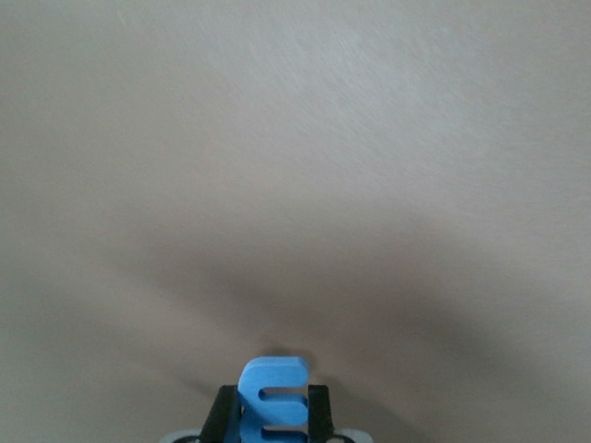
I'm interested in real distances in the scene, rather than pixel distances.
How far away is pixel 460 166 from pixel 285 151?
0.063 metres

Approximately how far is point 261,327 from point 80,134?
0.107 m

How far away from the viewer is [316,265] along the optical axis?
0.168 meters

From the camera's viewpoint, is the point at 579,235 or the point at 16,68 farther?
the point at 16,68

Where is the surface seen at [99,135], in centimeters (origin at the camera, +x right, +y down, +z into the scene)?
(-7.8, -3.4, 17.8)

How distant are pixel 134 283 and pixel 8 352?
0.073m

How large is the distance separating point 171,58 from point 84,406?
0.500ft

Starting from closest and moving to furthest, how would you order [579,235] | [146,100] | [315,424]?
1. [315,424]
2. [579,235]
3. [146,100]

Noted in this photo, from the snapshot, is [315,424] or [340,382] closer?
[315,424]

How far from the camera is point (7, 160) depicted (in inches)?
7.31

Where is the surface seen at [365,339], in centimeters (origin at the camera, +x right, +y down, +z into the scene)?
(2.7, 4.5, 16.8)

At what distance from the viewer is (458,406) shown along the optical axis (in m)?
0.164

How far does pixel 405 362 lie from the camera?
0.544 ft

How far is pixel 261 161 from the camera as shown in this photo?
0.551 ft

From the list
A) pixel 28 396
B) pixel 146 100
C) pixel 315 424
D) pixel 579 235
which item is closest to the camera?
pixel 315 424

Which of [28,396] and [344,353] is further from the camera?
[28,396]

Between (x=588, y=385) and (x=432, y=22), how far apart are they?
0.142 metres

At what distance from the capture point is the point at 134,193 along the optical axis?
177mm

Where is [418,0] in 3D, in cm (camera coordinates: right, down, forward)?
(4.3, -7.6, 15.4)

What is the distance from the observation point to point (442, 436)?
0.544ft

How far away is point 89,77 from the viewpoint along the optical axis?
0.176 m

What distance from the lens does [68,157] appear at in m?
0.181

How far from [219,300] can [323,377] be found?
0.051 meters
